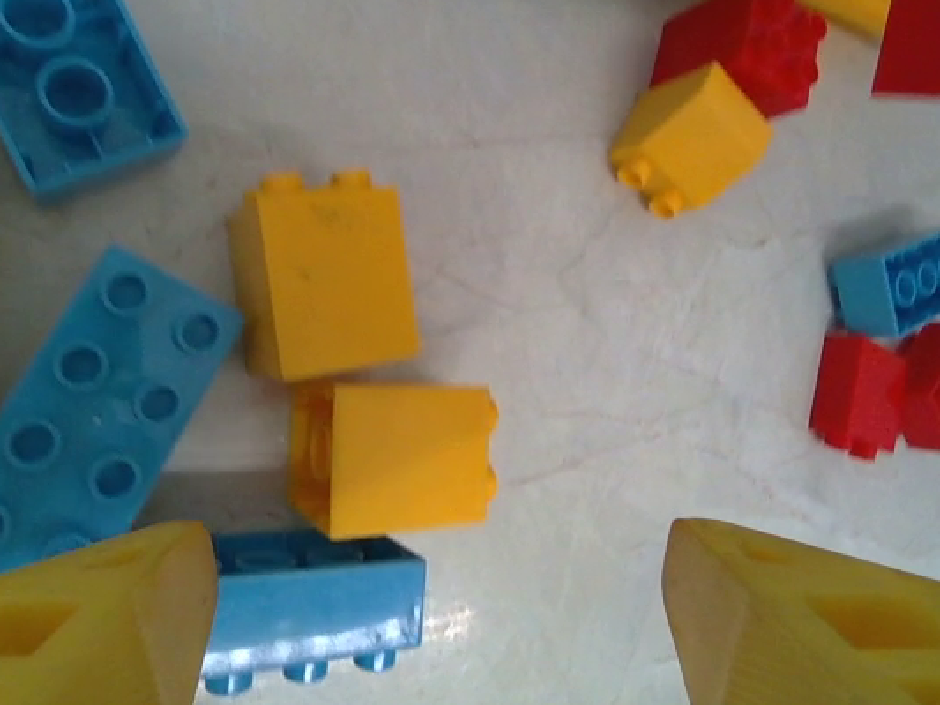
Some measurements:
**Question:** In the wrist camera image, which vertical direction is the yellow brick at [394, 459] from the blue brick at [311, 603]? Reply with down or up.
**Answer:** up

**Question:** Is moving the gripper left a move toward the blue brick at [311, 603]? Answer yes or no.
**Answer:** Yes

